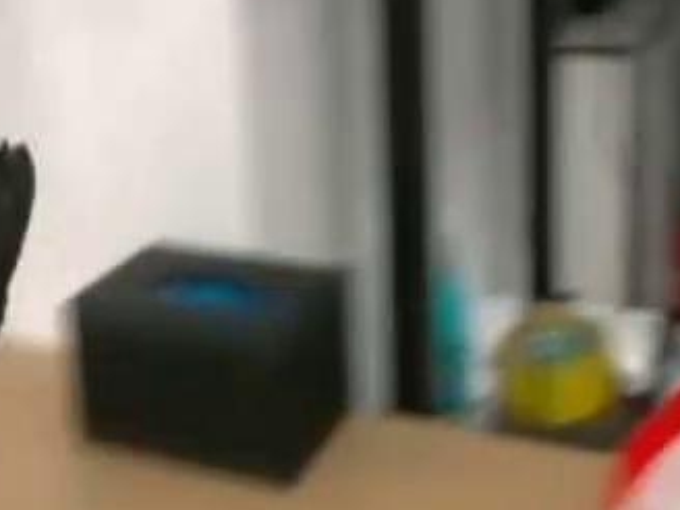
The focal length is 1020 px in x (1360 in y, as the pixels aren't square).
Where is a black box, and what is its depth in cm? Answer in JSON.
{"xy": [210, 355], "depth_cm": 75.4}
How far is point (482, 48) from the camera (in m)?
1.315
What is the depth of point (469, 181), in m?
1.301
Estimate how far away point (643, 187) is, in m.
2.063
